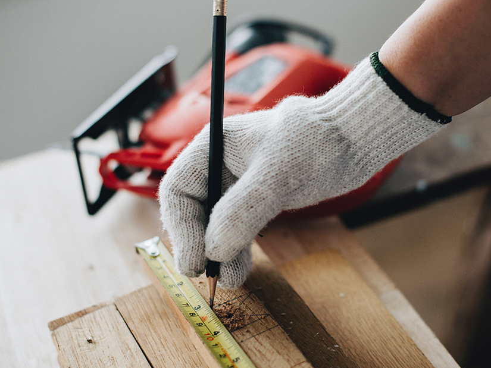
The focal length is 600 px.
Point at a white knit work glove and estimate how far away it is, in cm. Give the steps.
Position in the image: (288, 165)
Edge pixels: (169, 235), (410, 93)
Span in pixels = √((410 − 169)² + (235 − 93)²) = 280 px
True span ≈ 16.7 cm
Depth = focal length × true span / span in pixels = 600 × 16.7 / 280 = 35.8 cm
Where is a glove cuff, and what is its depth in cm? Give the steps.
Position in the image: (407, 93)
Edge pixels: (371, 61), (445, 124)
Span in pixels = √((445 − 371)² + (124 − 61)²) = 97 px
True span ≈ 5.8 cm
Depth = focal length × true span / span in pixels = 600 × 5.8 / 97 = 35.9 cm
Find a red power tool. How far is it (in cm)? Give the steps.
Position in the image: (184, 112)
Edge pixels: (78, 153), (343, 66)
Span in pixels = √((343 − 78)² + (153 − 66)²) = 279 px
True span ≈ 23.5 cm
Depth = focal length × true span / span in pixels = 600 × 23.5 / 279 = 50.5 cm
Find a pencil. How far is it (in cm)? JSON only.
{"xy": [216, 113], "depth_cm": 34.0}
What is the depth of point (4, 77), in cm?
81.6
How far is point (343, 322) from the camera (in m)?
0.384
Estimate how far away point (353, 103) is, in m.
0.357
